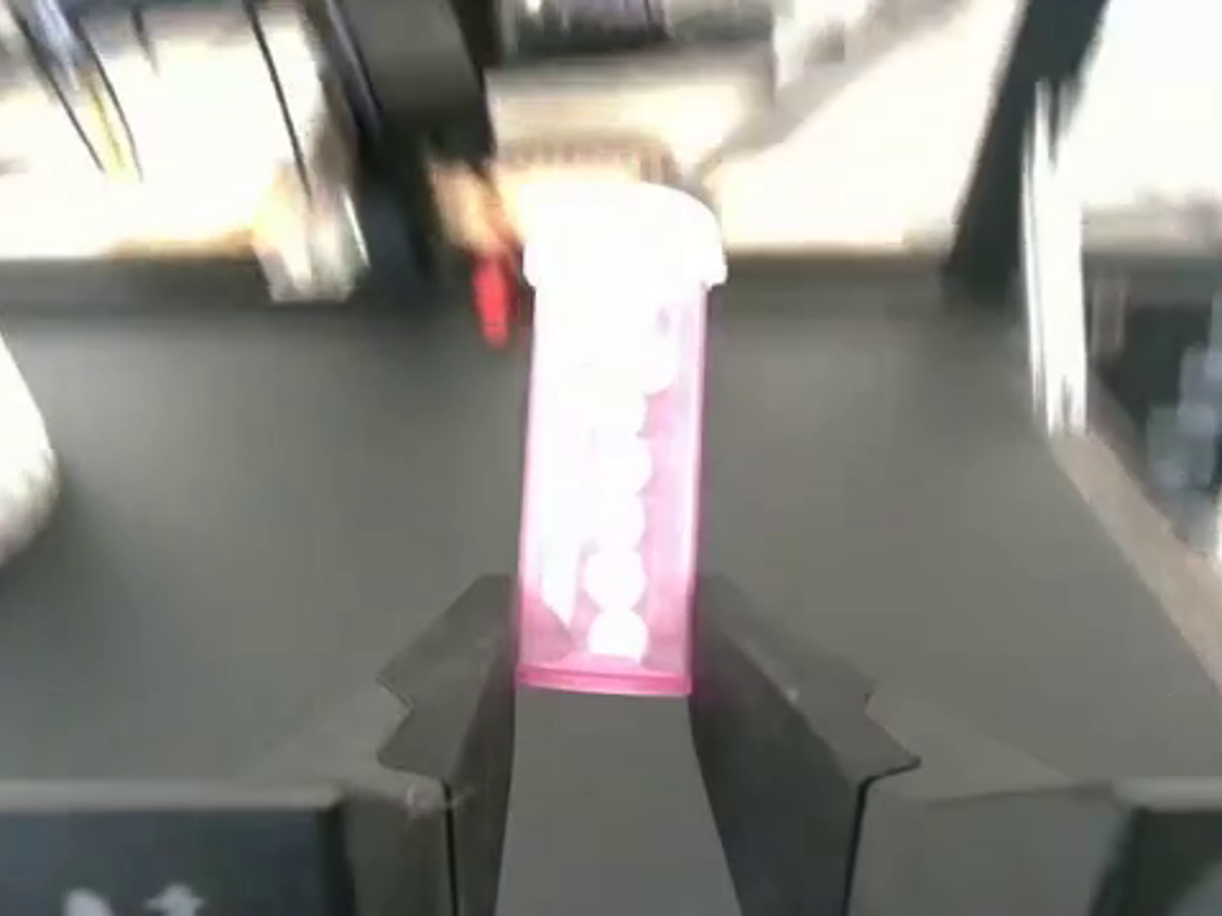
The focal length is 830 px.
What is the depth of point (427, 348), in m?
0.460
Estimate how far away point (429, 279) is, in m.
0.518
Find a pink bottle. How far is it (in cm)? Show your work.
Location: (623, 241)
Edge pixels: (617, 692), (624, 184)
Apparent span = √((624 − 617)² + (692 − 184)²) = 508 px
Actual span ≈ 6.1 cm
Distance = focal length × actual span ÷ apparent span = 830 × 6.1 ÷ 508 = 10.0 cm
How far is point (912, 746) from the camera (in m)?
0.063
